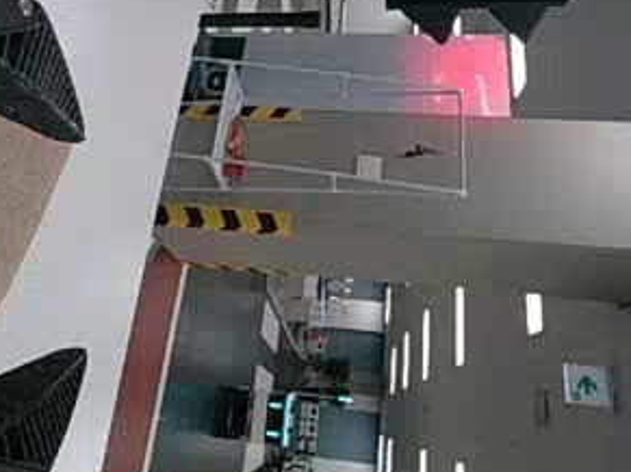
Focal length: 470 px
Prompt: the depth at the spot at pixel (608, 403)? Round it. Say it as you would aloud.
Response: two hundred eighty-five centimetres

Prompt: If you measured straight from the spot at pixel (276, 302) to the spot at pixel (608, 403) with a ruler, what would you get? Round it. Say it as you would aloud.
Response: five hundred nineteen centimetres

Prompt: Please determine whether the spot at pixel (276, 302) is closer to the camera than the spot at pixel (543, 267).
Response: no

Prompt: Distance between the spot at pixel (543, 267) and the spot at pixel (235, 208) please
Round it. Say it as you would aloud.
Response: one hundred fifty-nine centimetres

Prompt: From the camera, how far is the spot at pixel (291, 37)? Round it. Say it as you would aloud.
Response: two hundred seventy-six centimetres

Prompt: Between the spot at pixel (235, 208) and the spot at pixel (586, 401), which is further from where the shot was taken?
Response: the spot at pixel (586, 401)

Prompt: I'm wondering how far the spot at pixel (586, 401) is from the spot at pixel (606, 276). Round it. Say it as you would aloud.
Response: eighty-three centimetres

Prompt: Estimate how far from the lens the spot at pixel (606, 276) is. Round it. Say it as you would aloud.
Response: two hundred fifty-three centimetres

